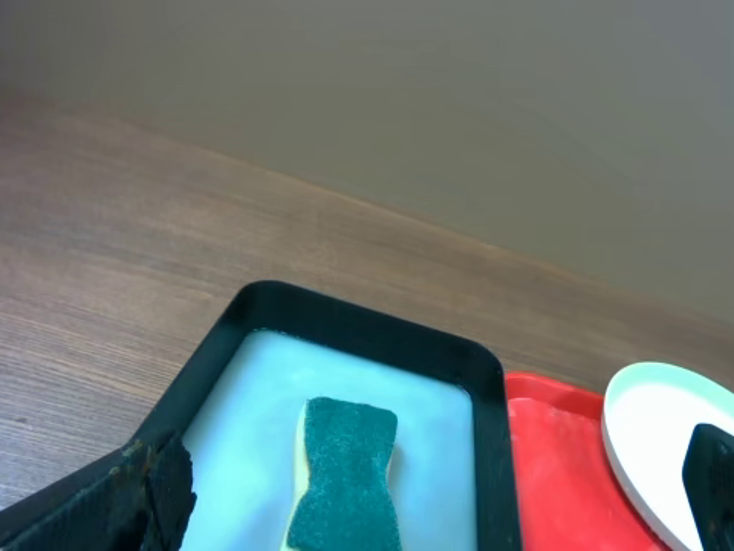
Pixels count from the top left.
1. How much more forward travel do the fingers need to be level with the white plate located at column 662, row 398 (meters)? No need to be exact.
That'd be 0.26m.
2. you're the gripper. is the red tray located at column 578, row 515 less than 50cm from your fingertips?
Yep.
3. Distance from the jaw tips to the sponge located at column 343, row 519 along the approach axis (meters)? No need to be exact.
It's 0.08m.
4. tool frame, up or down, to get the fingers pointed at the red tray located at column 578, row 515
It's down.
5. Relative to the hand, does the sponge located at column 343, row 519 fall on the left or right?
Left, judging by the image.
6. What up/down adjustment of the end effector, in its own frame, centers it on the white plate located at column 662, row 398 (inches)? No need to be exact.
Move the gripper 8in down.
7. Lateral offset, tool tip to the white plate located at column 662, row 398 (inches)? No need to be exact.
Probably 7in right.
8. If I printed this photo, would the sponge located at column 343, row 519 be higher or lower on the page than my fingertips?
In the photo, the sponge located at column 343, row 519 appears lower than the fingertips.
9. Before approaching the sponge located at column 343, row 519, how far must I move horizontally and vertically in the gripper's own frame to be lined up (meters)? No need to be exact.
Go 0.04m left and 0.13m down.
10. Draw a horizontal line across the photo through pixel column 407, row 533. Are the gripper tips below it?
Nope.
